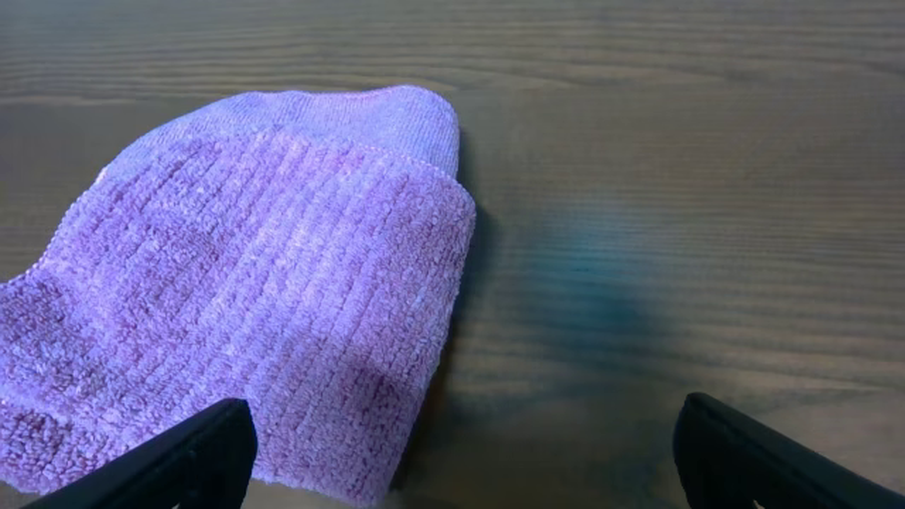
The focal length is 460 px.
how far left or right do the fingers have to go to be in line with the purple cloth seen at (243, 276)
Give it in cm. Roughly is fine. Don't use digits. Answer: left by seven centimetres
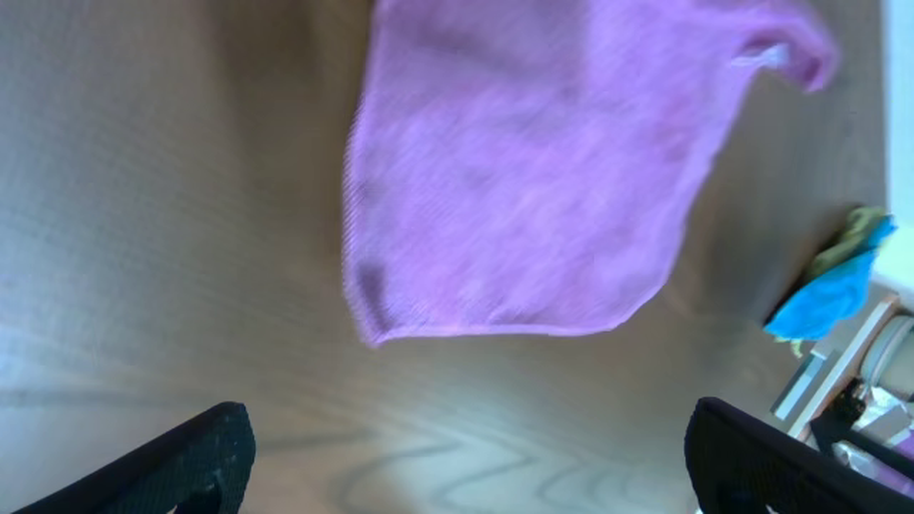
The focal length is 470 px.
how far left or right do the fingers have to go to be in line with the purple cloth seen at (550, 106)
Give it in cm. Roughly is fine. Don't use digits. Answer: right by five centimetres
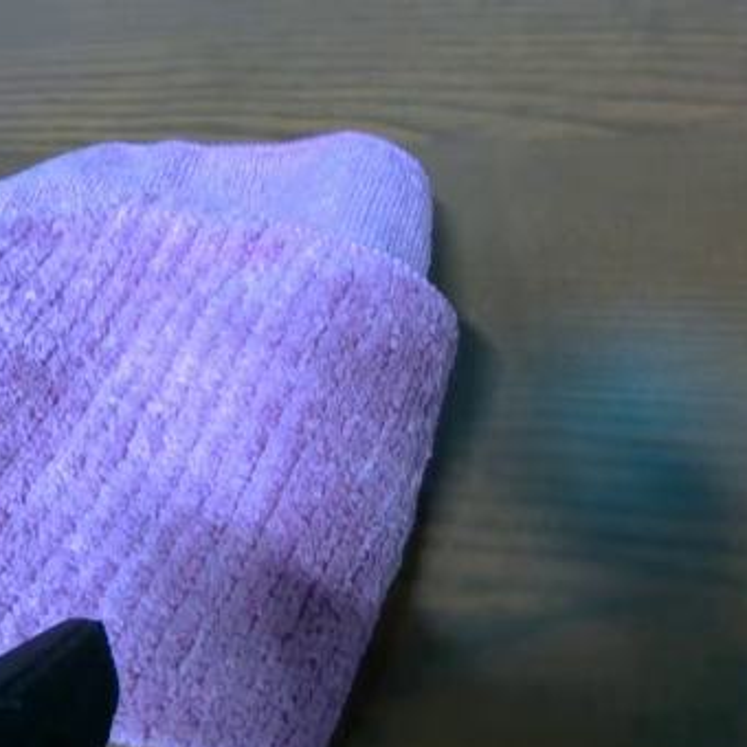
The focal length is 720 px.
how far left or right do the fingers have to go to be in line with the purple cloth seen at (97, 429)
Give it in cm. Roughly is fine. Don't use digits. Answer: left by seven centimetres
